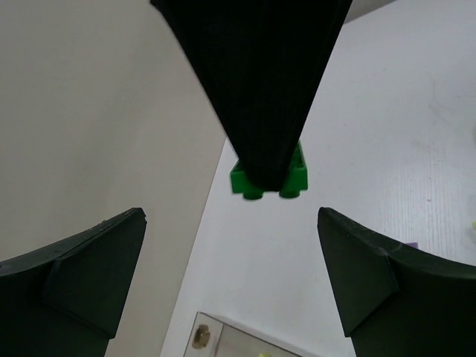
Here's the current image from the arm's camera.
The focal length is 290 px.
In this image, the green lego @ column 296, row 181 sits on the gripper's right.
